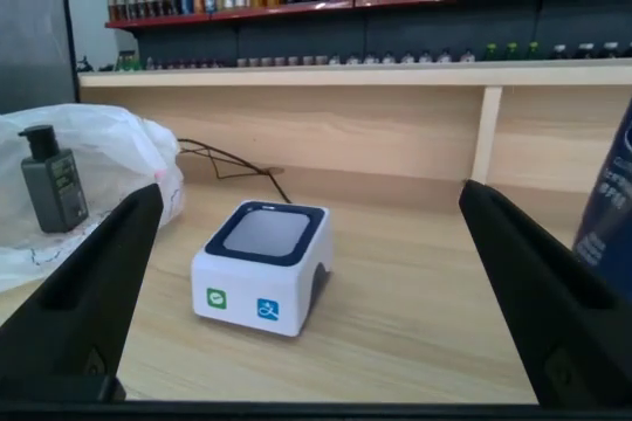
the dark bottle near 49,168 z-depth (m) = 0.480
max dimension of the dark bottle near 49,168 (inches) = 5.4
